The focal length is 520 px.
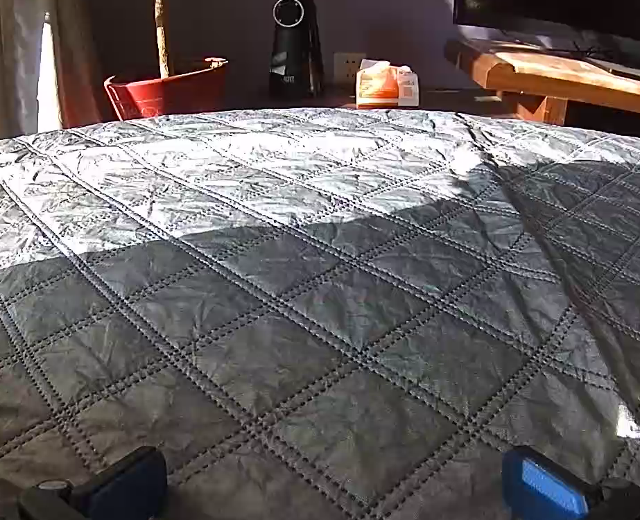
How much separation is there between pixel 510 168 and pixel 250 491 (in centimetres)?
31.7

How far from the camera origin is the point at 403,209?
30.5 cm

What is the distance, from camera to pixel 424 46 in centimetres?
123.4

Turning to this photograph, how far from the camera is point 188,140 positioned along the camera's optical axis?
0.422 meters

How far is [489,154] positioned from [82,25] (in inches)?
38.92

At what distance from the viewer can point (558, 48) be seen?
1111mm

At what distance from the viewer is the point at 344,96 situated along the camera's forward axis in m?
1.128

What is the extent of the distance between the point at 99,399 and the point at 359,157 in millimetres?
267

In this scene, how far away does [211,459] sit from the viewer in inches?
5.99

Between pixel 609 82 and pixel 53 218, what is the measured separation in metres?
0.975

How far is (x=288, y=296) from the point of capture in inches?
9.01

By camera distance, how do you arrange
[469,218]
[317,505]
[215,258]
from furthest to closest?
[469,218], [215,258], [317,505]

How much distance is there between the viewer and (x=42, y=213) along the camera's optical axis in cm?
32.5

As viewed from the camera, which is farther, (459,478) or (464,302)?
(464,302)

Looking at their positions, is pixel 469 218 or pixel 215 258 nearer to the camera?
pixel 215 258

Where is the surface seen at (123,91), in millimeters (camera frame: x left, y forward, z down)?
(371, 899, -330)

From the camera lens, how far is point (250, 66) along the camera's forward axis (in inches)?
45.62

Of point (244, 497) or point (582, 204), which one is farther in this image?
point (582, 204)

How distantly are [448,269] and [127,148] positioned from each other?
307mm

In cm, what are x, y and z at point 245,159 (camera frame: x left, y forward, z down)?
(5.6, 38.6, -7.7)

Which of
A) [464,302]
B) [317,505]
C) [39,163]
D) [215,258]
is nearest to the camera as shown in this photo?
[317,505]

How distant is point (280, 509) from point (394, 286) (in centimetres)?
12.4

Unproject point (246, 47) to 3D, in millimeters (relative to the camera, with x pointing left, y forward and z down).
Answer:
(176, 1162, -516)
